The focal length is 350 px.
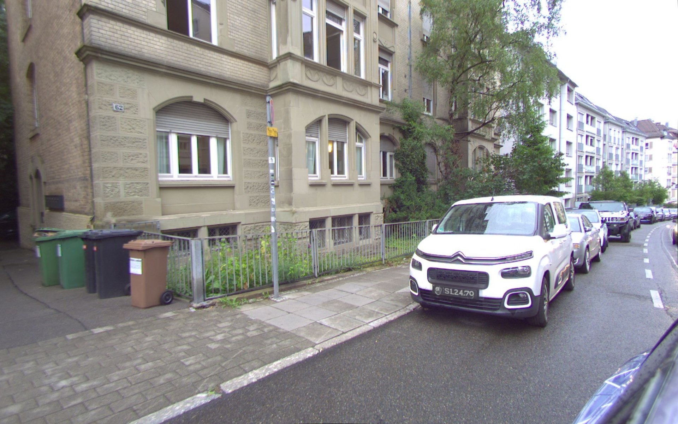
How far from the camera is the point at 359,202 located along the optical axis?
11.9 meters

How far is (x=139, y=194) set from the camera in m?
7.62

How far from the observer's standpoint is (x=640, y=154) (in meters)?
71.5

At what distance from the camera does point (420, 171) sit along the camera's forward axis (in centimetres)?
1609

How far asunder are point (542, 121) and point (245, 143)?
85.1 feet

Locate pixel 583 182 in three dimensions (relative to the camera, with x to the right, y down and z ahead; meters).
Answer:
(34.58, -3.43, 48.75)

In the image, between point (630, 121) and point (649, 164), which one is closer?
point (630, 121)

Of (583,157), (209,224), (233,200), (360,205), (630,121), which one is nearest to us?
(209,224)

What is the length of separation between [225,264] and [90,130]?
4.23m

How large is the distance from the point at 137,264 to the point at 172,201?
3685 millimetres

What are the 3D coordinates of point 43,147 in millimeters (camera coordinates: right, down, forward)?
(-9012, -1789, 10854)

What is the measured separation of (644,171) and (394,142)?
280 feet

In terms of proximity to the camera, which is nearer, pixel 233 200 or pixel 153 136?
pixel 153 136

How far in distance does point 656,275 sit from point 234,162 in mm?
10439

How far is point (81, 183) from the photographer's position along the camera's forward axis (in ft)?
26.6

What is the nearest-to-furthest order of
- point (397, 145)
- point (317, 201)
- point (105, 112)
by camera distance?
point (105, 112), point (317, 201), point (397, 145)

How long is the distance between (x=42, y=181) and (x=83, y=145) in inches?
187

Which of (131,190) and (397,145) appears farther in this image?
(397,145)

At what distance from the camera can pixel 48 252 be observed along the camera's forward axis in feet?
22.3

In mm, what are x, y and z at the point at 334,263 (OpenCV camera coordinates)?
(-10, 1258, 8250)

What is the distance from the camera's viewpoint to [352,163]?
11643 millimetres

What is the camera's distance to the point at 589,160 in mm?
51584

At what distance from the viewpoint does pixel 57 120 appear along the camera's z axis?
9343 mm
